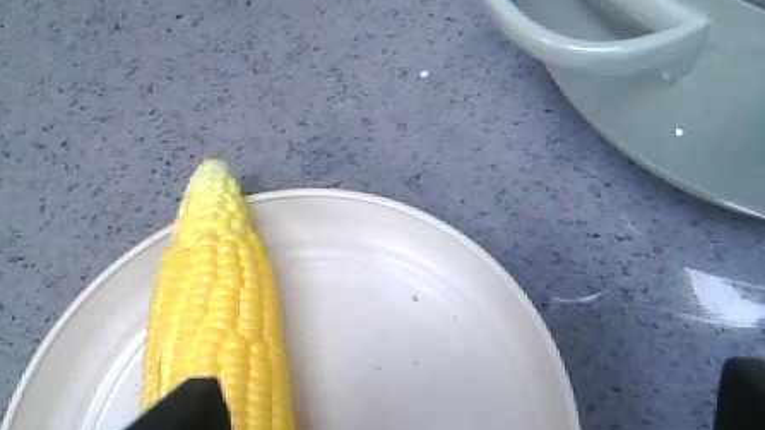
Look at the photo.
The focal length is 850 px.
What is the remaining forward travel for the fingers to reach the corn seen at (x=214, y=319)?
5.7 in
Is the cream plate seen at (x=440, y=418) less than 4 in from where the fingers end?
No
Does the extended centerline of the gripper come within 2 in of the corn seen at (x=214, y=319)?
No
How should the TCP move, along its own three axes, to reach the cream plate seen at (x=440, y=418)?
Left 0.3 in, down 4.2 in, forward 6.0 in
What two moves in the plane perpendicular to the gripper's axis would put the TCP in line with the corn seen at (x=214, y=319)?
Left 3.2 in, down 2.4 in
